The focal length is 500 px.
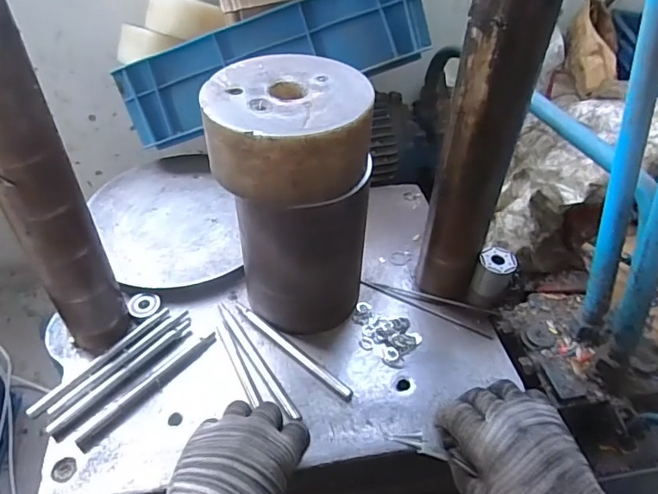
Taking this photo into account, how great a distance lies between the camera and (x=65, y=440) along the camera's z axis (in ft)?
1.520

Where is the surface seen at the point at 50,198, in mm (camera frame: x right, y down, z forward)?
(-233, -41, 408)

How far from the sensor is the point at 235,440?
0.390 meters

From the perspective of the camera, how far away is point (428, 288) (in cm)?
59.7

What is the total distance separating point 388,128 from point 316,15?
243 millimetres

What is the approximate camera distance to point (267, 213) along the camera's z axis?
438 mm

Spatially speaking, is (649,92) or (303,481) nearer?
(649,92)

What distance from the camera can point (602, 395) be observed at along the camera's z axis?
24.34 inches

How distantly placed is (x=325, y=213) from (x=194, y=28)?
19.65 inches

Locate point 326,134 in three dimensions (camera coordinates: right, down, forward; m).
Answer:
(-0.002, -0.087, 0.385)

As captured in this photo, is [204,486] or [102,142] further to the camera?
[102,142]

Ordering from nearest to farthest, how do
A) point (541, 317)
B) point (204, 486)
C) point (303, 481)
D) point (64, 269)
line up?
point (204, 486) → point (64, 269) → point (541, 317) → point (303, 481)

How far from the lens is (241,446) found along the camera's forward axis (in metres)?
0.384

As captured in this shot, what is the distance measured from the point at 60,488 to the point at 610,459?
0.632 meters

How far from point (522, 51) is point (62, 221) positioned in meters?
0.407

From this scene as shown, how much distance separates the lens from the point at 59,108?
3.027ft

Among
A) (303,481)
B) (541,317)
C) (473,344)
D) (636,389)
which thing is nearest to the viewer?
(473,344)

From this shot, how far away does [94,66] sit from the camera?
920 mm

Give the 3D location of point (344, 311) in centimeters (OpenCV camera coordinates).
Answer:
(1.6, 7.0, 55.7)

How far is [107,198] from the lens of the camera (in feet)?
2.213

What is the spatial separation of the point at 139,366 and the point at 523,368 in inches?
17.95

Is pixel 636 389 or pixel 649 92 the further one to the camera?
pixel 636 389

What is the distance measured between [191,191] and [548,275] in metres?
0.528
